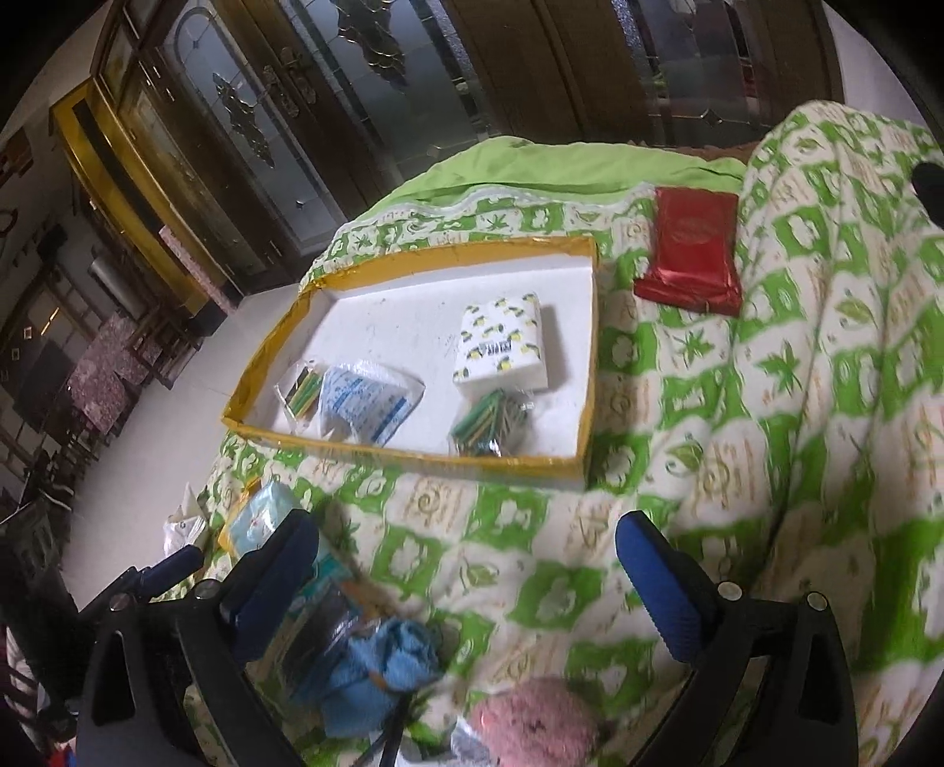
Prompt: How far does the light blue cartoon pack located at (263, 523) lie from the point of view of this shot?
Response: About 18.8 centimetres.

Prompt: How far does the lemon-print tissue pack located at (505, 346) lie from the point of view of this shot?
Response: About 21.2 centimetres.

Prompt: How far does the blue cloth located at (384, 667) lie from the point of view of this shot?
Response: About 13.4 centimetres.

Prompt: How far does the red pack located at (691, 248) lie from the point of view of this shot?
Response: About 20.8 centimetres.

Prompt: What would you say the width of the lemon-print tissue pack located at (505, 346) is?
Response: About 5.4 centimetres.

